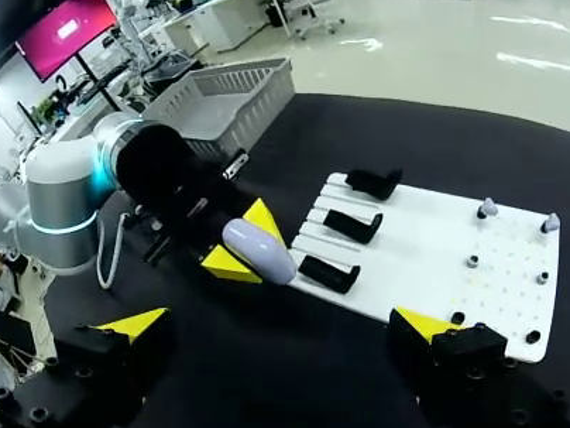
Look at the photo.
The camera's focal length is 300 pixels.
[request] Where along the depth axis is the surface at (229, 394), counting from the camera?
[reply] 267 mm, roughly.
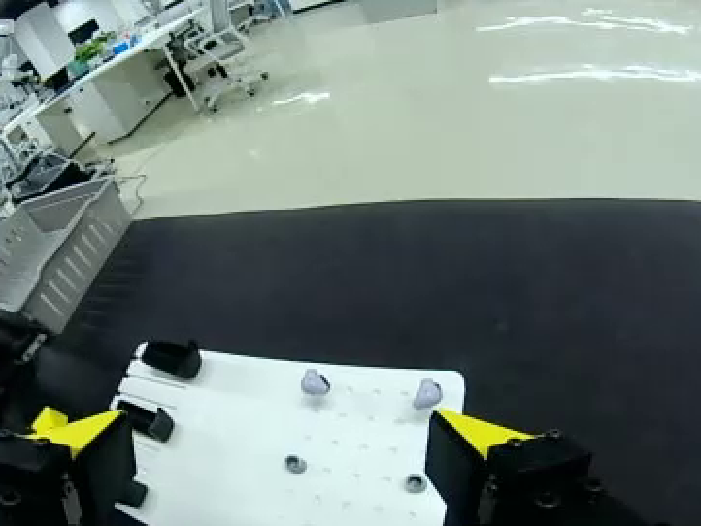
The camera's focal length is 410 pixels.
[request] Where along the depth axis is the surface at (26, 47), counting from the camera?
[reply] 3745 mm, roughly.
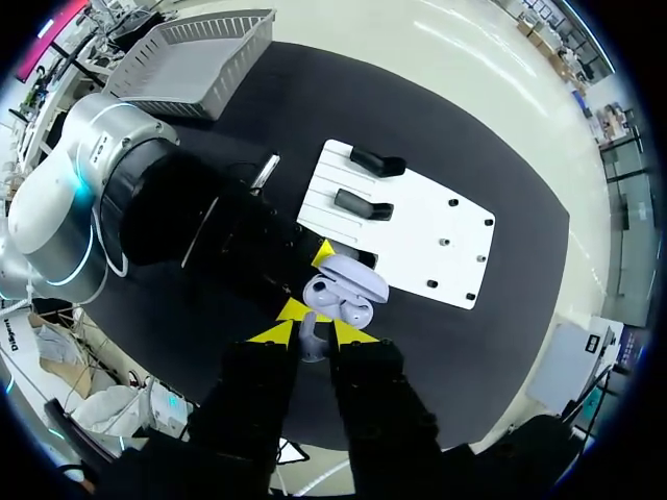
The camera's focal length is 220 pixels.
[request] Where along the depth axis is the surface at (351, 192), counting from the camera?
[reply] 272 mm, roughly.
